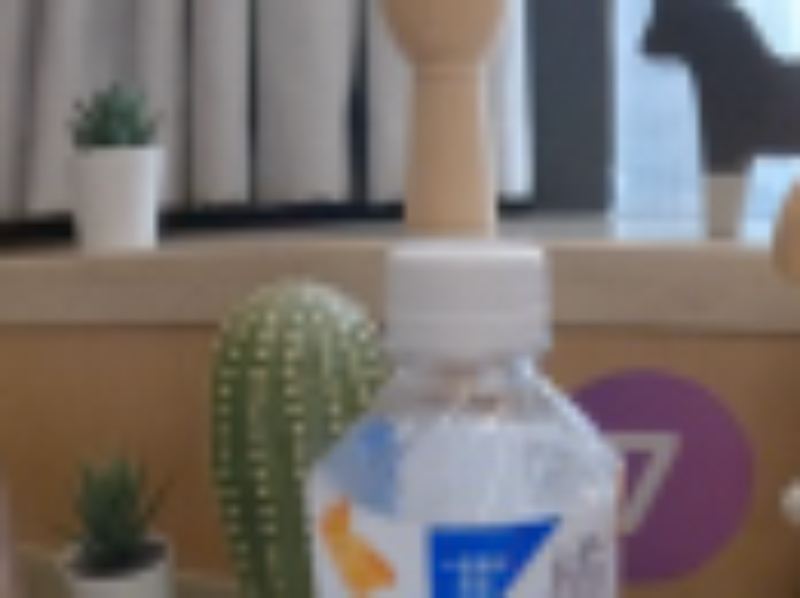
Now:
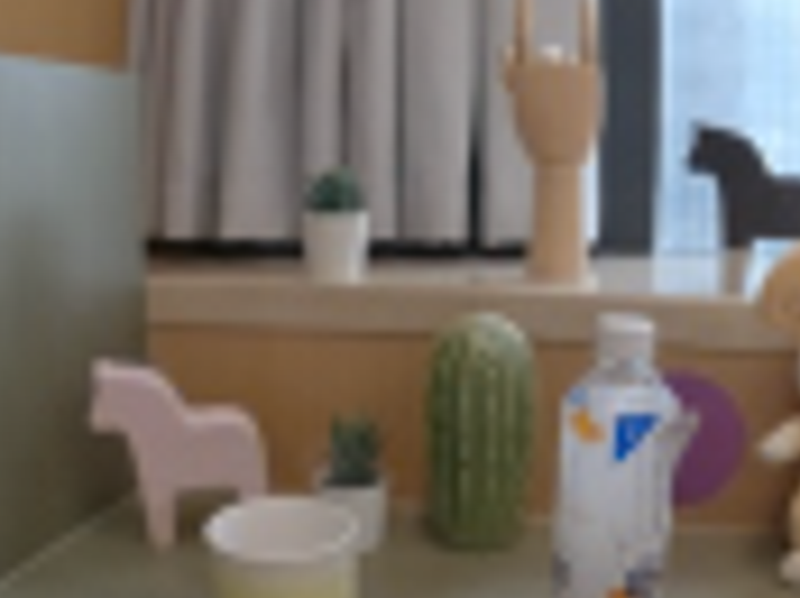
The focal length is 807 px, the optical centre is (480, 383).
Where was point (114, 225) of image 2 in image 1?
out of view
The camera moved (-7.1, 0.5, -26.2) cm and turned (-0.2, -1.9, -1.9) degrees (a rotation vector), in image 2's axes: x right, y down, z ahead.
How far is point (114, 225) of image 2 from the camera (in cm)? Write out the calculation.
In image 1: out of view, so can't triangulate
Depth by eye ~ 66.8 cm
